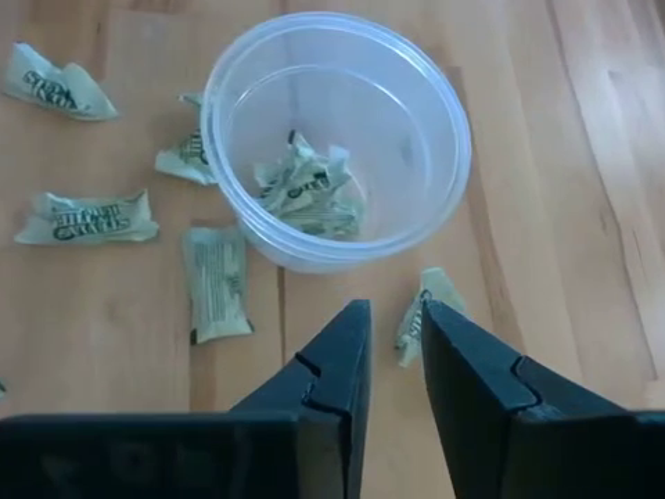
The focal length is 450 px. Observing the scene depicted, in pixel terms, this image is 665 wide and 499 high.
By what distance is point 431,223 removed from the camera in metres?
0.169

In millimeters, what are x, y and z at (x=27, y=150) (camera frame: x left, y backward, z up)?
(150, -231, 49)

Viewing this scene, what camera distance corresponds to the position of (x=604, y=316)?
272mm

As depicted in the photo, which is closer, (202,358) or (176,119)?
(202,358)

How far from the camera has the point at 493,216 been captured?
27.6cm

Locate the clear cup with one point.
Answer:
[334,139]

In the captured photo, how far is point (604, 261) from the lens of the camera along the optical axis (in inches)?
11.17

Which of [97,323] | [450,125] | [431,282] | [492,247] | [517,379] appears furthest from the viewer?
[492,247]

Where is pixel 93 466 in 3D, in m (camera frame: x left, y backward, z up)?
(0.019, -0.037, -0.017)

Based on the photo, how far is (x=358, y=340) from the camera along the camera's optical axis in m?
0.082

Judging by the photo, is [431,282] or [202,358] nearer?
[202,358]

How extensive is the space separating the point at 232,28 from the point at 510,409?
0.918 feet

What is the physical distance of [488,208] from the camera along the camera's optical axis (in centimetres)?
27.7

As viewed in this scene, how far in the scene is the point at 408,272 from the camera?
0.254m

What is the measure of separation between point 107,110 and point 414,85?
0.159 meters

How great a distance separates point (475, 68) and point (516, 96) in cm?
3.4

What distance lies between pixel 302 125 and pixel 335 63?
0.037 m

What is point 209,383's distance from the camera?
217 millimetres
